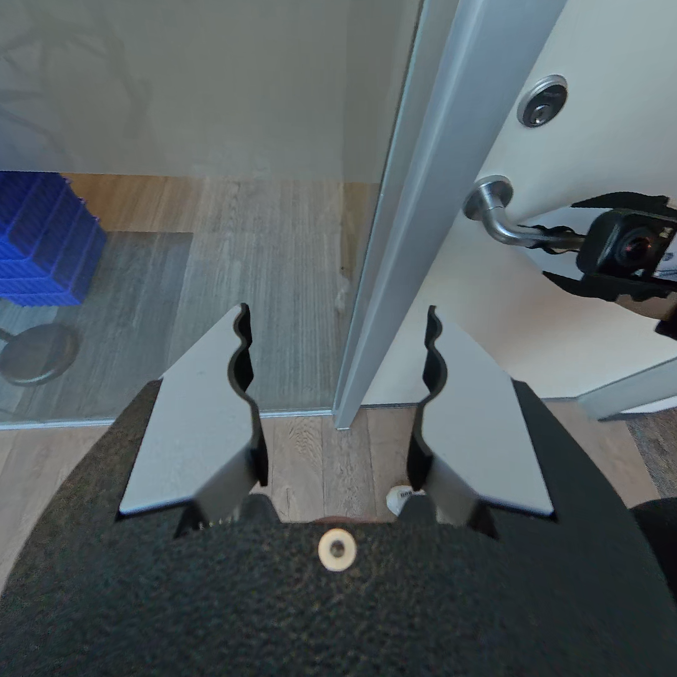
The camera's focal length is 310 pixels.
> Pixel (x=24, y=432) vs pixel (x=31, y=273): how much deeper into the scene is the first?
around 57.0 centimeters
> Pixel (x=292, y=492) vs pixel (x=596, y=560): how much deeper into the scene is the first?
around 91.3 centimeters
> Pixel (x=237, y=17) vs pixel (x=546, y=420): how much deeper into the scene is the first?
around 11.7 centimeters
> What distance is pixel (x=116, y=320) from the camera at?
around 59.4 centimeters
